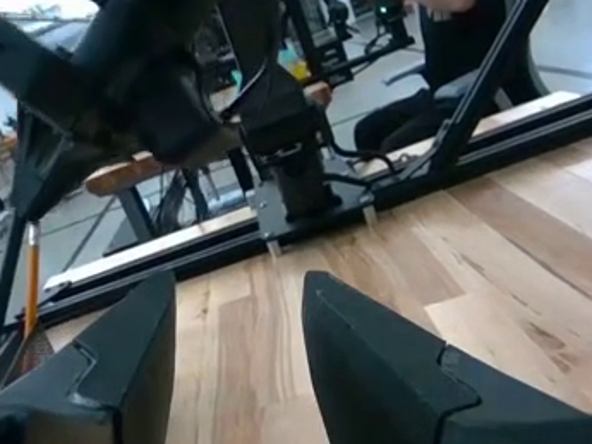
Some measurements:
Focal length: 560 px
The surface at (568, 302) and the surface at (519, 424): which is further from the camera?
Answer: The surface at (568, 302) is the more distant one.
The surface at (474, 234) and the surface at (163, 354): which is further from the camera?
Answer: The surface at (474, 234) is the more distant one.
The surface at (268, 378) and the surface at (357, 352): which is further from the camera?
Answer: The surface at (268, 378) is the more distant one.
